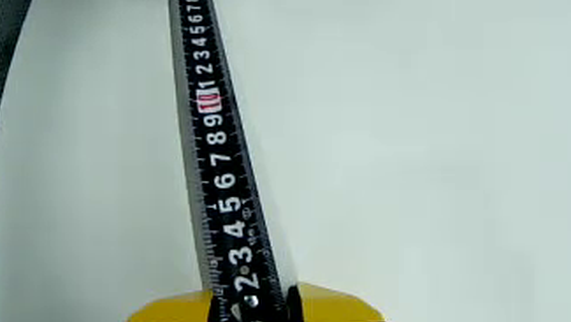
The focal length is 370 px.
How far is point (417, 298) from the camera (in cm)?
11.8
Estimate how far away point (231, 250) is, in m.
0.129
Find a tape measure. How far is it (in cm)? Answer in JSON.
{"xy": [239, 268], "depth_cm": 12.4}
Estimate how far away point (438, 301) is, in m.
0.116
